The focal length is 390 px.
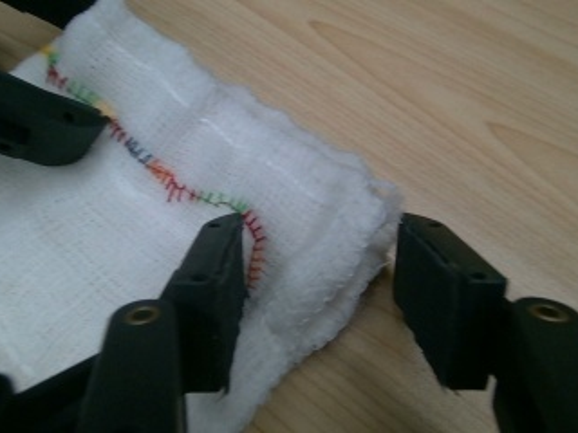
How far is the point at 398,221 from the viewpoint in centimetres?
9.5

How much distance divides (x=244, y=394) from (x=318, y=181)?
50 mm

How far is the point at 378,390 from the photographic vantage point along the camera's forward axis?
100mm

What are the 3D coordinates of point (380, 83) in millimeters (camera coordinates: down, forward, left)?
(-47, 138, -32)

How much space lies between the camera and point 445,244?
77mm

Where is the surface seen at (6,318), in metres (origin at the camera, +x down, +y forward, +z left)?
(0.028, 0.107, 0.079)

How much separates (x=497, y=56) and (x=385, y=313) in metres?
0.104

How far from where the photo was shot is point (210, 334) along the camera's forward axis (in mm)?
68

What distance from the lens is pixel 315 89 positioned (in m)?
0.138

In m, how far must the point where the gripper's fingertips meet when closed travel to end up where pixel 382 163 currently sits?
0.036

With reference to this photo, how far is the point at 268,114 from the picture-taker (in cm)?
10.7

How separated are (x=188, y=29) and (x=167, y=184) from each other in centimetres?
8.0

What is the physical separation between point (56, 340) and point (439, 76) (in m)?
0.142

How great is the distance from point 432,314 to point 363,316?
0.108 ft

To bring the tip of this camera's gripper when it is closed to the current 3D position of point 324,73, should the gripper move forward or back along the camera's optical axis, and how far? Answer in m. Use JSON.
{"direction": "forward", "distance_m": 0.028}

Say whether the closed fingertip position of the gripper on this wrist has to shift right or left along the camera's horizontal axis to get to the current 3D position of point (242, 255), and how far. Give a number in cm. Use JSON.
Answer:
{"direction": "left", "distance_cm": 1.9}

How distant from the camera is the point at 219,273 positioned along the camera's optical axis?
70mm

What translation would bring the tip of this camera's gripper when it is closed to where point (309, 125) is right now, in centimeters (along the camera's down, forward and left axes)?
(-3.9, 1.9, 0.1)

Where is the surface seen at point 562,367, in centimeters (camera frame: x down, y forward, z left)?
(2.0, 5.3, -3.7)

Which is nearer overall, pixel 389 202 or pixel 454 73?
pixel 389 202

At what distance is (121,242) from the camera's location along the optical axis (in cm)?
9.8

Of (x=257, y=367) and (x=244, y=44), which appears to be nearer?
(x=257, y=367)

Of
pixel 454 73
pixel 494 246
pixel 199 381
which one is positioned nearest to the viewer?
pixel 199 381

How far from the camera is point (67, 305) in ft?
0.309

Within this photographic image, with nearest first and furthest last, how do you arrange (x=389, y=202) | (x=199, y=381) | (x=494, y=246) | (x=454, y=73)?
(x=199, y=381), (x=389, y=202), (x=494, y=246), (x=454, y=73)

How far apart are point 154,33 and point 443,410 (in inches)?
5.06

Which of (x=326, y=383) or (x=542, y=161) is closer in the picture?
(x=326, y=383)
